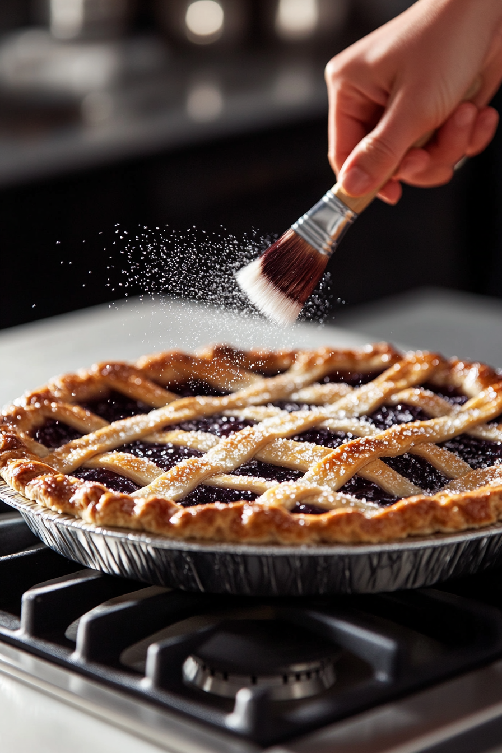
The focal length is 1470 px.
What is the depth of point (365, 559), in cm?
66.1
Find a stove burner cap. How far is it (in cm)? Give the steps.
Position in the image: (262, 660)
Opposite edges: (185, 660), (337, 657)
Apparent span = √((337 − 185)² + (660 − 657)²) = 152 px
Real span ≈ 6.7 cm
Depth = focal length × real span / apparent span = 1470 × 6.7 / 152 = 64.8 cm
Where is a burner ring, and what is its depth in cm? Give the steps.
Position in the image: (275, 683)
Opposite edges: (184, 678), (334, 681)
Apparent span = √((334 − 184)² + (681 − 678)²) = 150 px
Real span ≈ 6.5 cm
Depth = focal length × real span / apparent span = 1470 × 6.5 / 150 = 63.7 cm
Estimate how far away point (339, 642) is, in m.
0.646
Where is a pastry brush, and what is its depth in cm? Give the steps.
Position in the image: (308, 250)
Opposite edges: (256, 304), (479, 76)
Apparent span = √((479 − 256)² + (304 − 76)²) = 319 px
Real span ≈ 17.3 cm
Depth = focal length × real span / apparent span = 1470 × 17.3 / 319 = 79.7 cm
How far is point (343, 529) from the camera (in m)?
0.677
